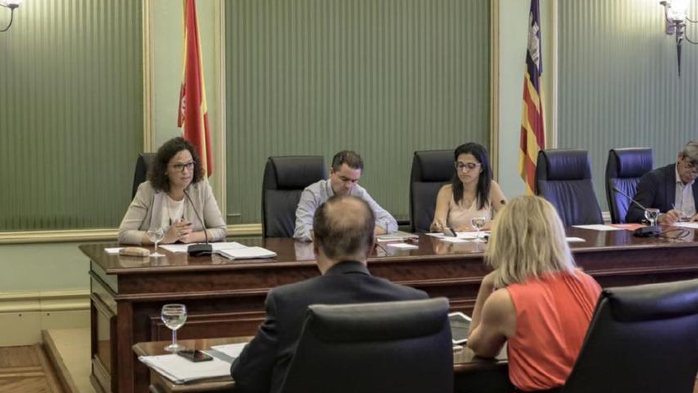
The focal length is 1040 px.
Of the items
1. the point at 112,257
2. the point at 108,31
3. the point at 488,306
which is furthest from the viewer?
the point at 108,31

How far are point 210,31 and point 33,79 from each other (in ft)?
3.61

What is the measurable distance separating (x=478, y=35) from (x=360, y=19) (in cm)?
87

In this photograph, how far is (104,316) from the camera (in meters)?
4.55

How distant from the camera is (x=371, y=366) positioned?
234cm

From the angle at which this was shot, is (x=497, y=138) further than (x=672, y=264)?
Yes

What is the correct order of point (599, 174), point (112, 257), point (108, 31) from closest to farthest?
point (112, 257) < point (108, 31) < point (599, 174)

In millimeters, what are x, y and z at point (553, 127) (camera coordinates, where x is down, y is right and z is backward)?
(-485, 1434, -7269)

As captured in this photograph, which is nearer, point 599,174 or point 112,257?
point 112,257

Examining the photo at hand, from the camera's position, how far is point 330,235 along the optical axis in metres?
2.56

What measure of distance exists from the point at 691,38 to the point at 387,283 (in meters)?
5.78

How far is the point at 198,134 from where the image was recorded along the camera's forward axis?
6.04 meters

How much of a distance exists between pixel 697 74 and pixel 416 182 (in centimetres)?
286

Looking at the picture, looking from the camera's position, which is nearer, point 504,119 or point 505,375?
point 505,375

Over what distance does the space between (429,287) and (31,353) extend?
2.54m

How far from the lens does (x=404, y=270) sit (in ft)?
15.4

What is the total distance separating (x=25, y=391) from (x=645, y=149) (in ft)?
13.1

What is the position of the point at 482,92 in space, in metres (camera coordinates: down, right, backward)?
(-0.72, 0.92, -7.16)

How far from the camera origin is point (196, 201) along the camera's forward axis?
5201 millimetres

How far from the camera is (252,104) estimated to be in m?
6.57

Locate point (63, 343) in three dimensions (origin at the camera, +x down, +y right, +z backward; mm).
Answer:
(825, -1596, -5797)

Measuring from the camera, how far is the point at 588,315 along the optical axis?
9.01 feet

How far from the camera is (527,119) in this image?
696 centimetres
